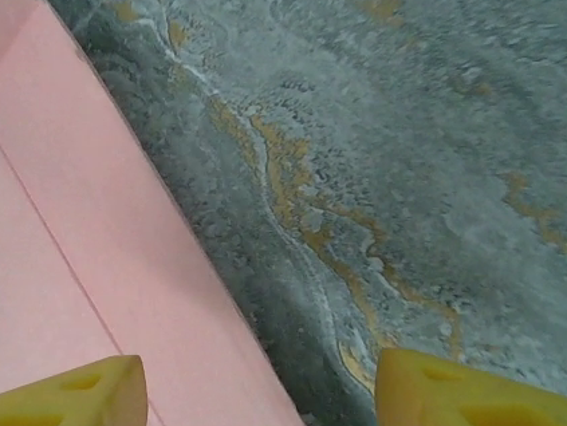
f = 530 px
The range from the camera to the surface at column 192, row 331 is 13 cm.
Weighing the surface at column 81, row 170 against the surface at column 483, row 391 for camera distance, the nearer is the surface at column 483, row 391.
The camera sees the surface at column 14, row 310 at a depth of 14 cm.
The distance from the camera to the surface at column 43, row 417 is 7 cm.
Seen from the camera, the surface at column 42, row 373 lies at a depth of 14 cm.
Looking through the camera, the surface at column 254, row 271 is about 13 cm away.
